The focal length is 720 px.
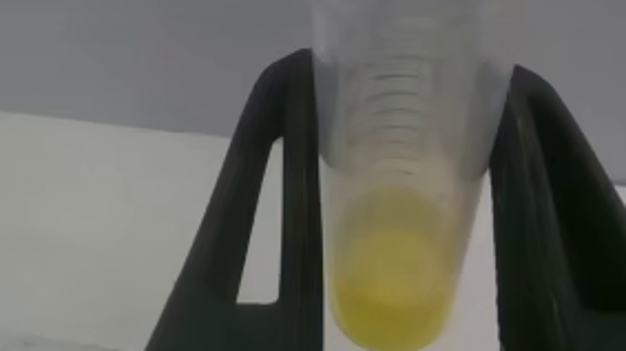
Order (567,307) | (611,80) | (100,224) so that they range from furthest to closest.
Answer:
1. (100,224)
2. (611,80)
3. (567,307)

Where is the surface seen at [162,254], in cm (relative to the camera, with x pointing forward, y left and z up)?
(41.8, 8.5, -4.4)

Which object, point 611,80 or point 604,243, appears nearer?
point 604,243

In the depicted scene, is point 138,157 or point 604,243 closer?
point 604,243

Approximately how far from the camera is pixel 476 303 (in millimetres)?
389

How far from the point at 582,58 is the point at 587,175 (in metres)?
0.294

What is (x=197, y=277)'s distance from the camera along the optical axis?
8.7 centimetres

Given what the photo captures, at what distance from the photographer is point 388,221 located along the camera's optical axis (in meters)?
0.122

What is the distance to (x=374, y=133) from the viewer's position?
0.112 m

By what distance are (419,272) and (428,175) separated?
22 mm

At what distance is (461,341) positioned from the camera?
0.376 metres

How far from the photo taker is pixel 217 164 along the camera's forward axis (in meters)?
0.454

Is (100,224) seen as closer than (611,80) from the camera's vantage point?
No

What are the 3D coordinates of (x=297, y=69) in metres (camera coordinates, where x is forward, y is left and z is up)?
(0.121, 0.002, 0.018)

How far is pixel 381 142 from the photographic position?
113 millimetres

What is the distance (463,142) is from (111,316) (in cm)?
32.3

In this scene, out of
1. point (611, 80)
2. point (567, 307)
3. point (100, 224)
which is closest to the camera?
point (567, 307)

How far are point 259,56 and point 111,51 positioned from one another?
90mm

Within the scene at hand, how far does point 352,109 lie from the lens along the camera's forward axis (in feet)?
0.363

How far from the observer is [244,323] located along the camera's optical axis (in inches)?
3.22

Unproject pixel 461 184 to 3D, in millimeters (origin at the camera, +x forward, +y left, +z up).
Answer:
(117, -24, -1)

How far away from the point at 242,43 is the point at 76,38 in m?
0.101

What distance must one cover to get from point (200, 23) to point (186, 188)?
107 millimetres
